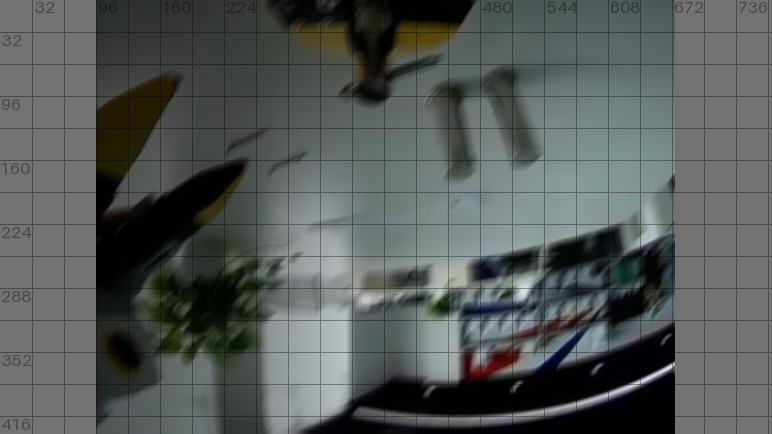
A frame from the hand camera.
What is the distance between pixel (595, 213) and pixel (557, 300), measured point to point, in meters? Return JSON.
{"value_m": 4.77}
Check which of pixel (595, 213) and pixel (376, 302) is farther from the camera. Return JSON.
{"value": "pixel (376, 302)"}
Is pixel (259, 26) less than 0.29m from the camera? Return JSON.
{"value": true}
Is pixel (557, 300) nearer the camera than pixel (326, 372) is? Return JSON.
{"value": false}
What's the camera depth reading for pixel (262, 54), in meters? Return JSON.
{"value_m": 0.14}
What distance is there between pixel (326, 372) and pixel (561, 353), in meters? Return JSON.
{"value_m": 4.23}
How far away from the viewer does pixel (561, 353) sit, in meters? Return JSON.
{"value_m": 4.07}
